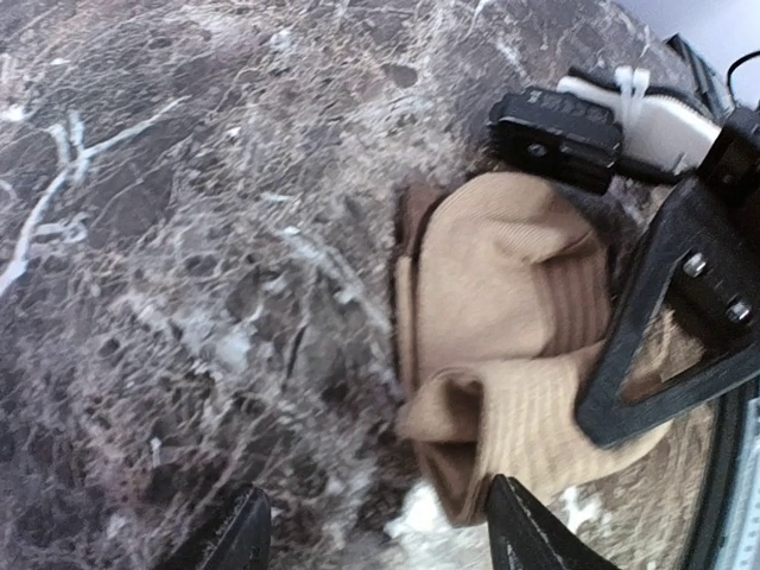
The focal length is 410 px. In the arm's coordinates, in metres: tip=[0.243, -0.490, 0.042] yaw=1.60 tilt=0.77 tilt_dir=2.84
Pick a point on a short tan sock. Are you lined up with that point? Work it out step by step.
Short tan sock: at (502, 297)
Where the gripper would land, going straight down: (354, 485)
Offset right in the image: about 0.049 m
Offset up in the image: about 0.060 m
Image right, in the arm's axes = (cos(yaw), sin(yaw)) = (cos(1.60), sin(1.60)) = (-0.029, 1.000)
Image up, in the arm's axes = (-sin(yaw), cos(yaw)) = (-1.000, -0.029)
Move = offset right * image right + offset up * image up = 0.049 * (-0.029, 1.000) + 0.060 * (-1.000, -0.029) = (-0.061, 0.047) m
Target = tip + move = (0.243, -0.490) + (-0.061, 0.047) = (0.182, -0.443) m
Distance to move = sqrt((-0.061)^2 + 0.047^2) = 0.077 m
Lined up (within 0.02 m)? 0.077 >= 0.02, so no
